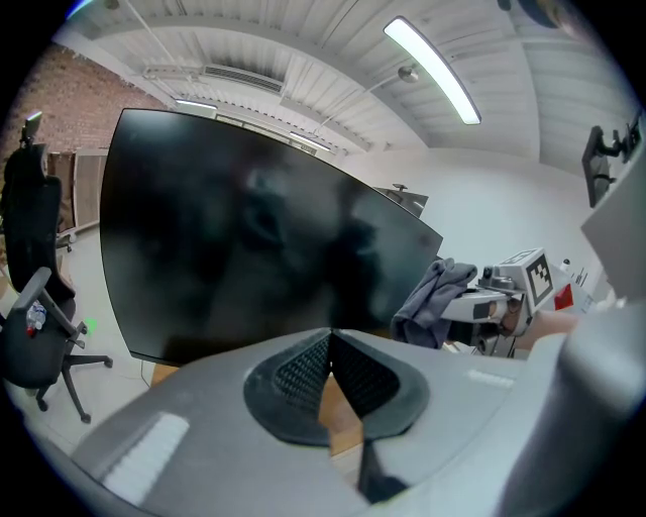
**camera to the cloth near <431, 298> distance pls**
0.5 ft

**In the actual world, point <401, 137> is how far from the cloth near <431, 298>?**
11.3 ft

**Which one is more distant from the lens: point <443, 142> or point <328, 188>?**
point <443, 142>

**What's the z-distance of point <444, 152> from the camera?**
5.6 ft

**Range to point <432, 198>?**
6.1 ft

